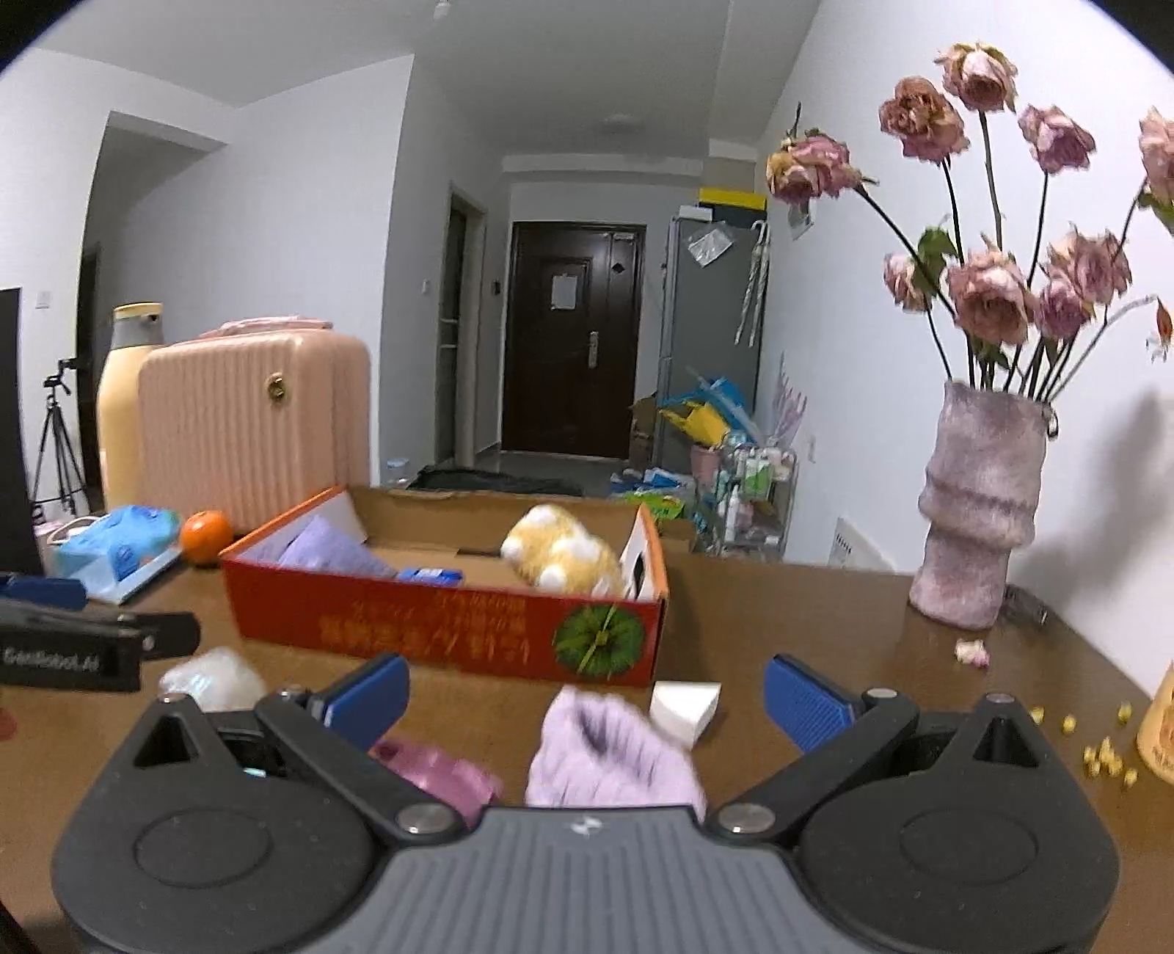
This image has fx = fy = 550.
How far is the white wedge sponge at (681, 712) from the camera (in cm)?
33.5
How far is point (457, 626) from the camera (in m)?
0.34
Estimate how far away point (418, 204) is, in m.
2.60
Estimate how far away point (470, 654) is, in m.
0.35
